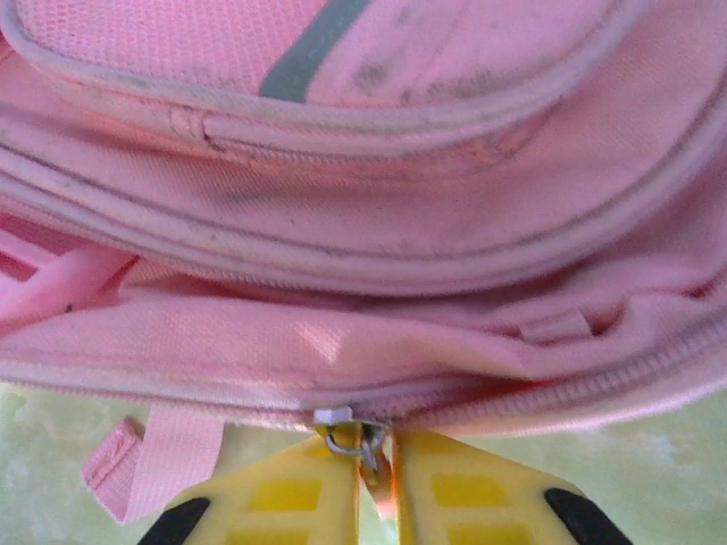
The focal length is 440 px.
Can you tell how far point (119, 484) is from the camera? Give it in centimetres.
17.7

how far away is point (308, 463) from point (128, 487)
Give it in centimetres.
14.3

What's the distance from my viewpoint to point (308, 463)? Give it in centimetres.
7.4

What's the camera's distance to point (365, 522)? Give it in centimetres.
15.2

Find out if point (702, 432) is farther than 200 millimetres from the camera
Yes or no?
No.

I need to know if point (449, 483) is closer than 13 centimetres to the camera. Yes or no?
Yes.

